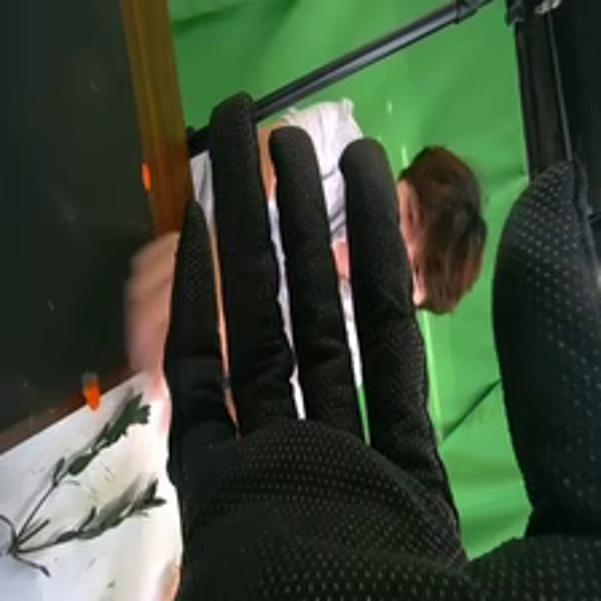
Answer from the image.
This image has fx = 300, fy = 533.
Operator: How far into the scene is the surface at <307, 68>, counting from the camera? Give it in meters.
Robot: Roughly 1.30 m.
Operator: quick q: the surface at <476, 33> farther from cam than the surface at <76, 79>? True or false?
Robot: True.
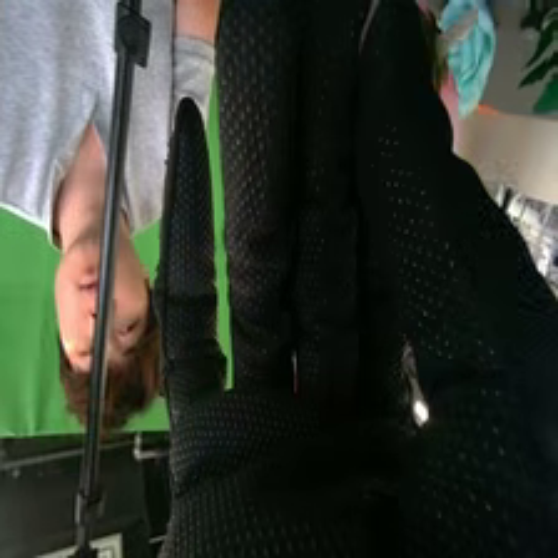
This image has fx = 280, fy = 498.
Operator: How far into the scene is the surface at <90, 524>, counting from the camera? Give it in meters.
Robot: Roughly 0.47 m.
Operator: quick q: the surface at <198, 58> farther from cam than the surface at <26, 267>? True or false?
Robot: False.
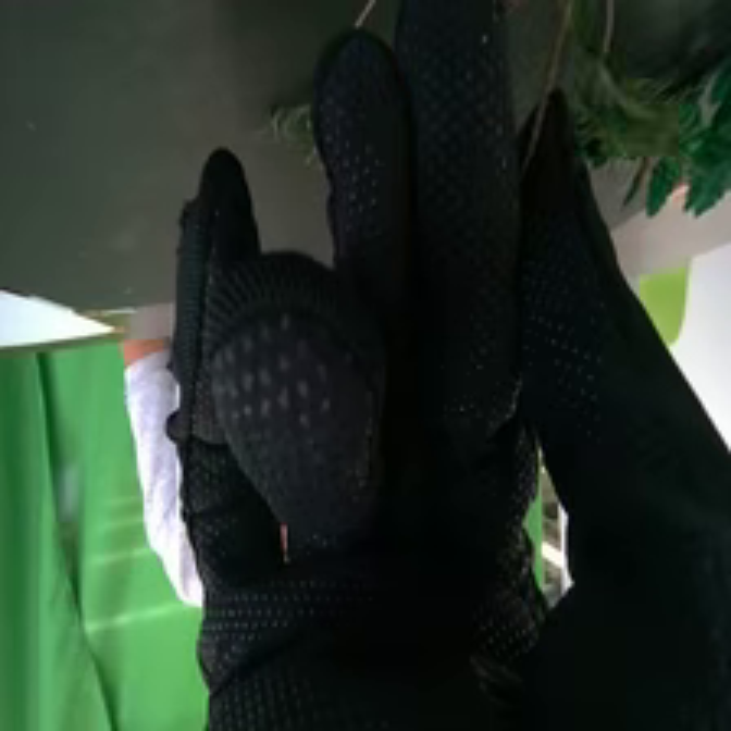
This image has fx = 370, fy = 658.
Operator: How far into the scene is the surface at <125, 478>, counting from the camera? Give it in meters.
Robot: Roughly 1.16 m.
Operator: quick q: the surface at <109, 246> farther from cam than the surface at <11, 530>? True or false?
Robot: False.
